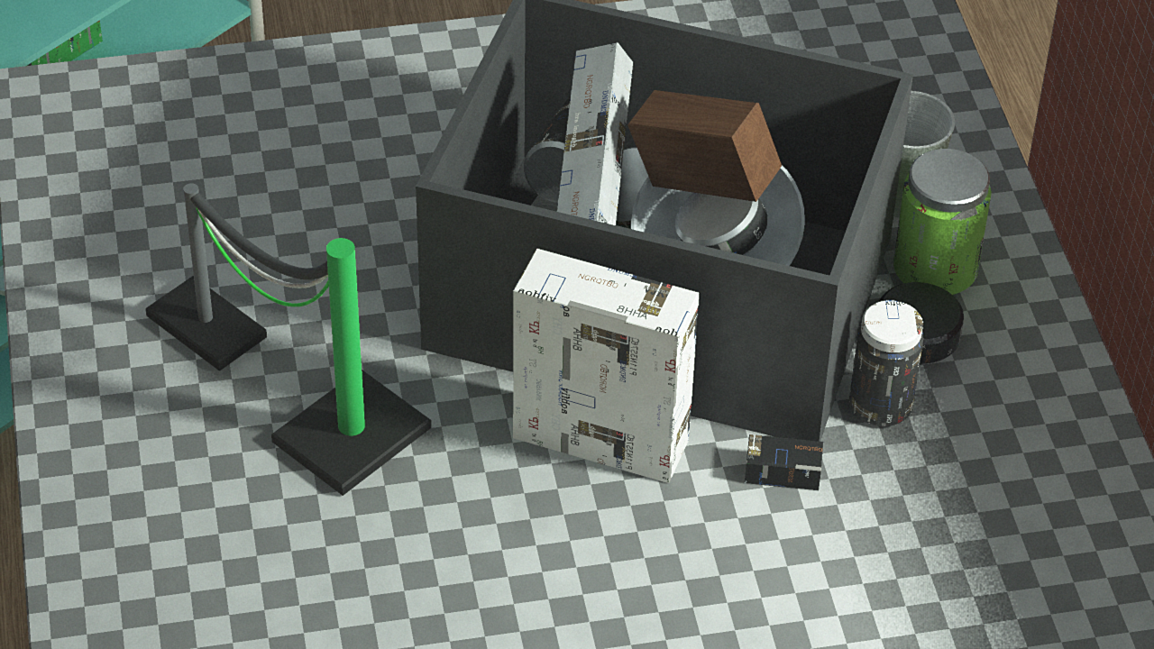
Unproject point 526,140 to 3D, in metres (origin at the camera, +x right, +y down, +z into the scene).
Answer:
(-0.053, -0.191, 2.925)

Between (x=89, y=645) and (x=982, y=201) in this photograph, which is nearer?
(x=89, y=645)

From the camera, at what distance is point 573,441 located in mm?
2649

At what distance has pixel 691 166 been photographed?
2.641 m

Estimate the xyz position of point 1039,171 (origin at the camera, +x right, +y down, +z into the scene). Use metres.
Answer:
(0.559, -0.185, 3.410)

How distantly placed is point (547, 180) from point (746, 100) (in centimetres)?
22.5

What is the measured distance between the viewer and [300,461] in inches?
104.17

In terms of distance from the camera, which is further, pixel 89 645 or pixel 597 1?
pixel 597 1

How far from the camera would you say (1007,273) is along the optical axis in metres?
2.842

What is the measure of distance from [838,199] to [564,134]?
0.312m

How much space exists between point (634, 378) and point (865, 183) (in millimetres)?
285

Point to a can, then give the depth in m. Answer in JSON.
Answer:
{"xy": [721, 223], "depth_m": 2.666}

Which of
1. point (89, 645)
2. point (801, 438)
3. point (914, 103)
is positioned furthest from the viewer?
point (914, 103)

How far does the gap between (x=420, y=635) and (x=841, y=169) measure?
664 mm

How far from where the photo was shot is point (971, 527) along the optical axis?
8.571 feet

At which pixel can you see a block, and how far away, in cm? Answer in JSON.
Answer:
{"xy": [705, 145], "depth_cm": 260.8}

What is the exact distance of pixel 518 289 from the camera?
2.532 metres

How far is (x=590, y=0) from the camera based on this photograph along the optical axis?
443.6 centimetres

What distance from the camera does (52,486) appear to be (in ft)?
8.621
